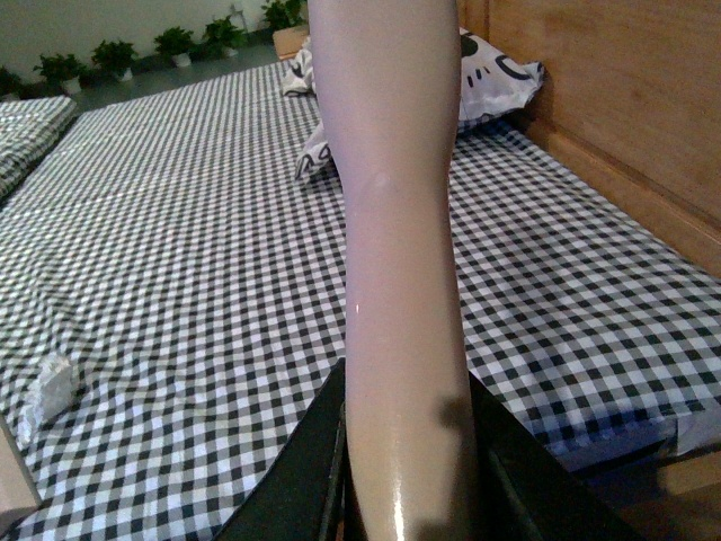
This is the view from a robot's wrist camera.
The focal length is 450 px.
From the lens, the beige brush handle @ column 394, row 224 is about 4in away.
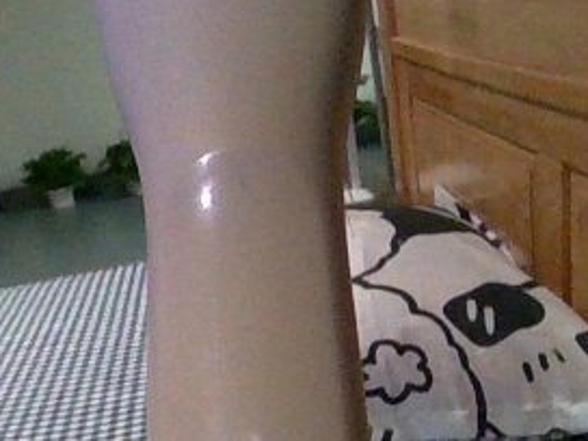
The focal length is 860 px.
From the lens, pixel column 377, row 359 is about 32in away.
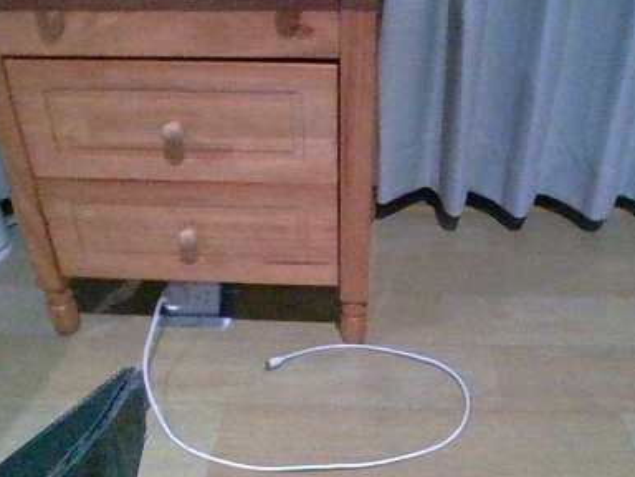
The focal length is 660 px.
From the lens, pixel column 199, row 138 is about 31in away.
